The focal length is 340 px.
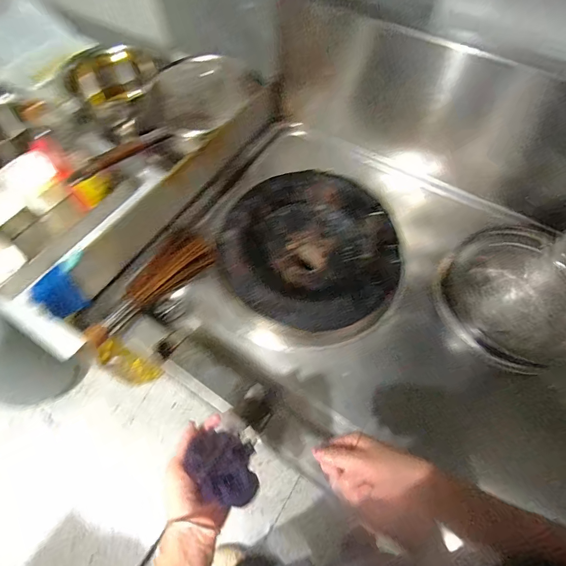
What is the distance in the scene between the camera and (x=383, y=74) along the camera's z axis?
1.05m

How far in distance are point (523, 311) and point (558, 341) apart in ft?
0.31

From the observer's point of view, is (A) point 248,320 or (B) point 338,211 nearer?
(A) point 248,320

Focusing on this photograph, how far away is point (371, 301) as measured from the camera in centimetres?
76.1

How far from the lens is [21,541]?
4.384ft

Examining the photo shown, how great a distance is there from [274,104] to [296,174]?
28.8cm

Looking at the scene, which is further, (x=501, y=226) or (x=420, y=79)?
(x=420, y=79)

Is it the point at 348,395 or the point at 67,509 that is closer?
the point at 348,395

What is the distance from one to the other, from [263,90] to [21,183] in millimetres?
723

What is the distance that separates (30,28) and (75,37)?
165mm

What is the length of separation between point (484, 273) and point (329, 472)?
2.252 ft

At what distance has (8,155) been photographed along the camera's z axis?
41.48 inches

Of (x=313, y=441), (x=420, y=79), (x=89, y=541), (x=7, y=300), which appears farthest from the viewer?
(x=89, y=541)

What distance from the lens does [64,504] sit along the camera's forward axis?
4.672 feet

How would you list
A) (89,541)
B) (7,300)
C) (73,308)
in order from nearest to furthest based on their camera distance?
(73,308), (7,300), (89,541)

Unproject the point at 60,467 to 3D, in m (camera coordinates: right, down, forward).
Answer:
(-0.952, 0.789, 1.472)

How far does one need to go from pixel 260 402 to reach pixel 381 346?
295mm

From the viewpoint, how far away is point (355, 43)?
1.02 meters

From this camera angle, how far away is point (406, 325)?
0.75m

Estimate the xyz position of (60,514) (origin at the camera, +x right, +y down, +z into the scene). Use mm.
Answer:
(-915, 955, 1414)

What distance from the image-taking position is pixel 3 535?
4.385 ft

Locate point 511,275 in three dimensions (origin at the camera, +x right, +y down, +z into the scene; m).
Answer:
(0.592, -0.020, 0.889)

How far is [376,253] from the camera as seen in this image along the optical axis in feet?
2.55
